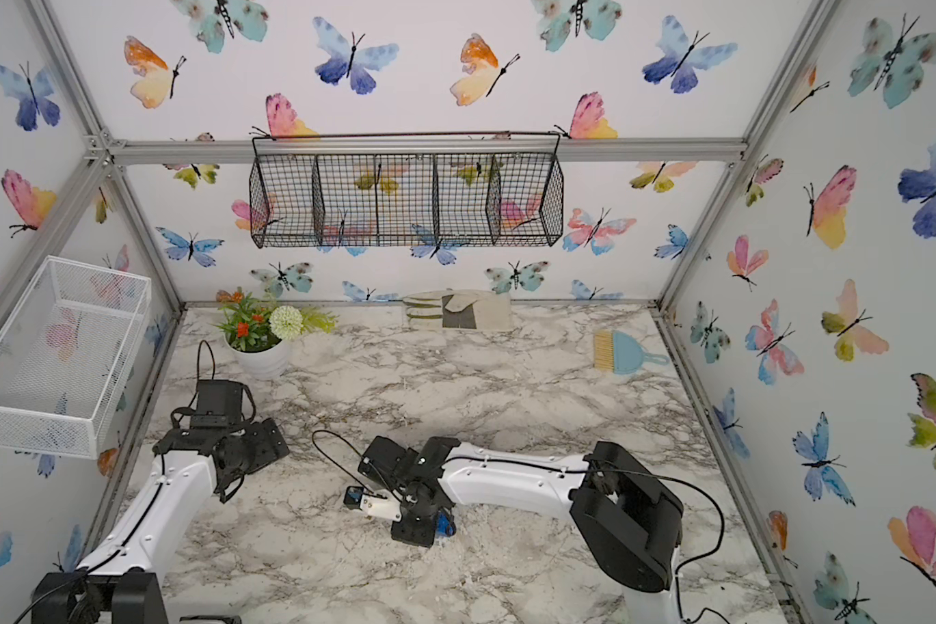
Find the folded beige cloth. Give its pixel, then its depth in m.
(468, 309), 1.223 m
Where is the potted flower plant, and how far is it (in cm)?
(258, 333), 98.6 cm
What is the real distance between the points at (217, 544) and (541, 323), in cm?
82.1
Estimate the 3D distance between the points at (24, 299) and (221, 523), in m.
0.47
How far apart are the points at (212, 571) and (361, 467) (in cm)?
34.0
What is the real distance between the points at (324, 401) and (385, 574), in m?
0.37
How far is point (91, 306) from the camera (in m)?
0.82
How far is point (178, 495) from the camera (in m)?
0.54
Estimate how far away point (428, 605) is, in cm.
81.8
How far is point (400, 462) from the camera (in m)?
0.71
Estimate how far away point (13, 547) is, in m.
0.76
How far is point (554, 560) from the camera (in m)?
0.86
